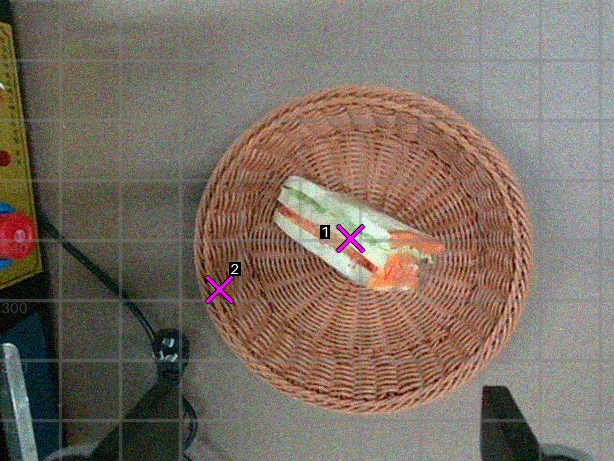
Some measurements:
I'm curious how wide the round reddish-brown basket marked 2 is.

Roughly 11.6 in.

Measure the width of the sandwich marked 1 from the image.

Roughly 2.2 in.

